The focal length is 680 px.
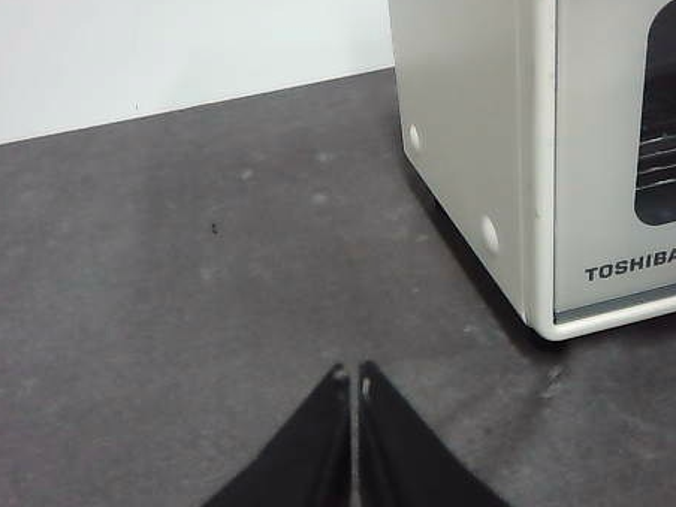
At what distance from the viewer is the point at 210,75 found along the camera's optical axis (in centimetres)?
66.7

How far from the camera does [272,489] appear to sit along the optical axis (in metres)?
0.082

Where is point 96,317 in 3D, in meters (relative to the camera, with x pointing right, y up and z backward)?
(-0.138, -0.036, -0.395)

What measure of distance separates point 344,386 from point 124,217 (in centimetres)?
41.4

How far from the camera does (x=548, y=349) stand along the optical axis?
0.317 meters

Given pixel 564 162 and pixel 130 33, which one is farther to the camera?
pixel 130 33

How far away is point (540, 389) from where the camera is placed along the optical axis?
296mm

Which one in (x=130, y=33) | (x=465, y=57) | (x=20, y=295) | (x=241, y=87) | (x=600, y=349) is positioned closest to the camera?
(x=465, y=57)

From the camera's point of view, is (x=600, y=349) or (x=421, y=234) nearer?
(x=600, y=349)

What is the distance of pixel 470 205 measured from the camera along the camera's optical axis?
32.5 cm

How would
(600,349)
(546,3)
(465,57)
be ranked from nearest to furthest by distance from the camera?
(546,3)
(465,57)
(600,349)

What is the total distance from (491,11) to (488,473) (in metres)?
0.173

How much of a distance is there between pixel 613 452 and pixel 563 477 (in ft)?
0.078

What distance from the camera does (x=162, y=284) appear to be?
16.39 inches

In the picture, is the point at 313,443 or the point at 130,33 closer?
the point at 313,443

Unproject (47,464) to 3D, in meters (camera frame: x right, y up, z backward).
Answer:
(-0.126, -0.091, -0.303)

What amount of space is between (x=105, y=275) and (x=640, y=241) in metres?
0.315

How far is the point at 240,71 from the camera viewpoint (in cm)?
67.0

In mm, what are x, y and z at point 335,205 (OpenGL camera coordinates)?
(-2, 34, -472)

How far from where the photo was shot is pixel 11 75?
633 mm

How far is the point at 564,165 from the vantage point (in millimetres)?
241

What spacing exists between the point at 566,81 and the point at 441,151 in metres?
0.135

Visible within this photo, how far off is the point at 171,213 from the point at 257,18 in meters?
0.250
